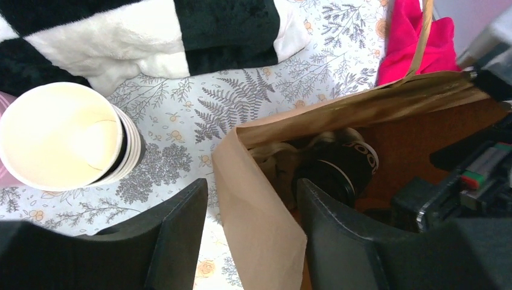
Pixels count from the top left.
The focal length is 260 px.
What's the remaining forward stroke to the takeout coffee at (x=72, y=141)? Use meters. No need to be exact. About 0.07 meters.
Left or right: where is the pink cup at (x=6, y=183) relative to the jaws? Going by the photo, left.
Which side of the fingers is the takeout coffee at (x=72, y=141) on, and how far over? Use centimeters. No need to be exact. Roughly 16 centimeters left for the takeout coffee at (x=72, y=141).
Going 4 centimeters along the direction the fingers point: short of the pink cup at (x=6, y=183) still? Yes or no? yes
